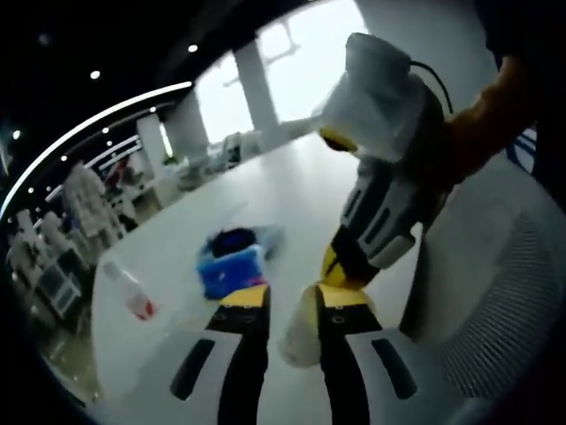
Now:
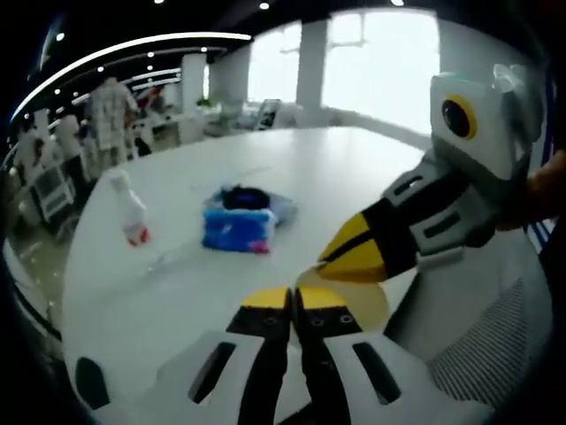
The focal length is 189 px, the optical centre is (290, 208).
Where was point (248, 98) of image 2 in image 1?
[209, 142]
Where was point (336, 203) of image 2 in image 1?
[319, 211]
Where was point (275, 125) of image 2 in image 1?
[242, 158]
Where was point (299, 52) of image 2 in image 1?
[240, 80]
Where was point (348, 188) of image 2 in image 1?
[327, 192]
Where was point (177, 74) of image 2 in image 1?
[136, 141]
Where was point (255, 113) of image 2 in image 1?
[220, 154]
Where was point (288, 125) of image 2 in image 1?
[254, 154]
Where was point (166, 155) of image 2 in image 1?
[150, 223]
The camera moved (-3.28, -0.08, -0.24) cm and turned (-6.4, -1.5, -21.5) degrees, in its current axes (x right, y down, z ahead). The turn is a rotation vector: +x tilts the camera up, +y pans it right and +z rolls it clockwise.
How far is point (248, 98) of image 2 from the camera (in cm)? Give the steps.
Match in image 1: (209, 142)
Lens distortion: too large to triangulate
Depth by eye ~ 390.0 cm
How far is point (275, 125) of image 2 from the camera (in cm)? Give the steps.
Match in image 1: (242, 158)
Lens distortion: too large to triangulate
Depth by eye ~ 232.8 cm
